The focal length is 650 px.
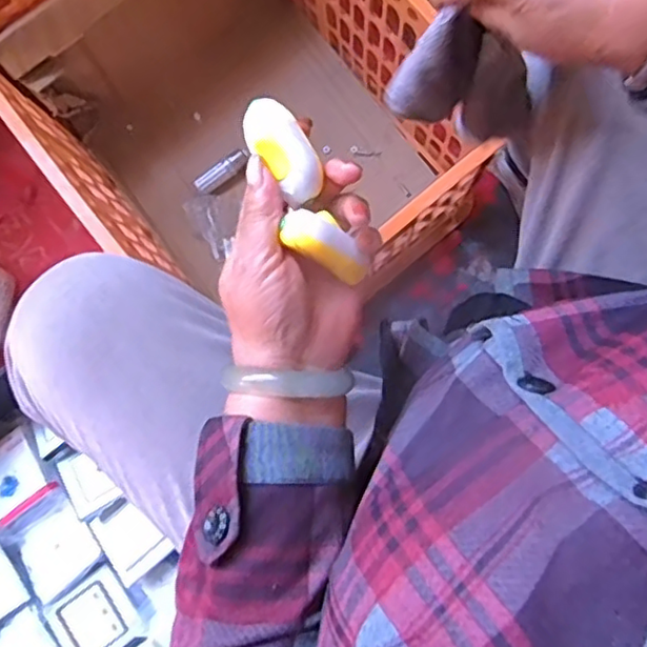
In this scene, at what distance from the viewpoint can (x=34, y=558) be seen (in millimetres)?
794

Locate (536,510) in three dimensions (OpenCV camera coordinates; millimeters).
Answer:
(79, 69, 244)

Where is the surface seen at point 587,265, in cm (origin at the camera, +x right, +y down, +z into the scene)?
(19.5, -4.3, 46.9)

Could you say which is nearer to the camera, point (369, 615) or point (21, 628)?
point (369, 615)

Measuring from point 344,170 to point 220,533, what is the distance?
194 mm

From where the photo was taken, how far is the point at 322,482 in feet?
1.148

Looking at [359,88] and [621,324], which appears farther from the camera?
[359,88]

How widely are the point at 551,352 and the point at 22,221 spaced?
2.746 ft

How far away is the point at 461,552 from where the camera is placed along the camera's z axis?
0.255 metres

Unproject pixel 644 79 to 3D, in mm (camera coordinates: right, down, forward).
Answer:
(141, -107, 271)

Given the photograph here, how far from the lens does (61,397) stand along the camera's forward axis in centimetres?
44.5

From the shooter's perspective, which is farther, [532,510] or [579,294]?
[579,294]

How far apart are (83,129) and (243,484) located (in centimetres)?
74.5

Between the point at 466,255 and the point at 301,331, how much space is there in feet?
1.903

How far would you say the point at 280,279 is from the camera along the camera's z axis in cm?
34.0

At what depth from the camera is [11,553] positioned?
791 millimetres

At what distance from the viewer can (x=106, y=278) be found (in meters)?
0.453

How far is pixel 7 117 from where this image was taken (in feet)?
2.104

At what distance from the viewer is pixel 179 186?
0.902 metres

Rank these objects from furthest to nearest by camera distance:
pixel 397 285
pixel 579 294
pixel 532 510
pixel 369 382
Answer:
pixel 397 285, pixel 369 382, pixel 579 294, pixel 532 510

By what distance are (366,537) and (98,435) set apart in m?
0.223

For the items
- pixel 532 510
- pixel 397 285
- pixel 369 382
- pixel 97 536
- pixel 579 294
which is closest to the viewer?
pixel 532 510

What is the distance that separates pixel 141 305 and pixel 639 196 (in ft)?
1.142
